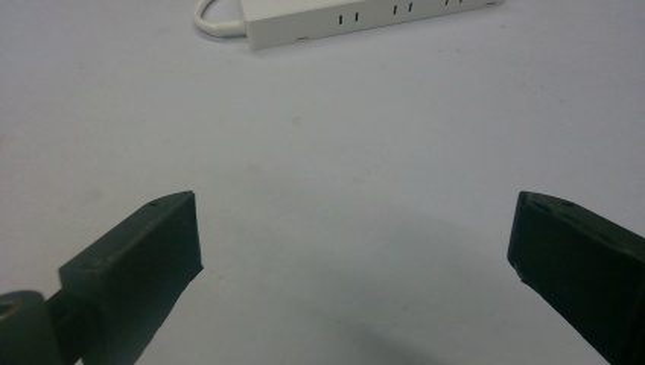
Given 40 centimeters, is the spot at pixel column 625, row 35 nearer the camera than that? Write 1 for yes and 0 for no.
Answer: 1
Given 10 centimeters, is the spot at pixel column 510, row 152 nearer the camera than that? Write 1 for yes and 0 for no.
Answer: 0
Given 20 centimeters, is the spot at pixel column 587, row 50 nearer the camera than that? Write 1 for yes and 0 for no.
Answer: 0
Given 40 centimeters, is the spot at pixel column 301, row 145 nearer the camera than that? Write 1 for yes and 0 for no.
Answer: 1
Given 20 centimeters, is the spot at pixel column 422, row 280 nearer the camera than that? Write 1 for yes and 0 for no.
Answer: 1
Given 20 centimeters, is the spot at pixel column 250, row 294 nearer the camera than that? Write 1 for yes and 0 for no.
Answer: 1
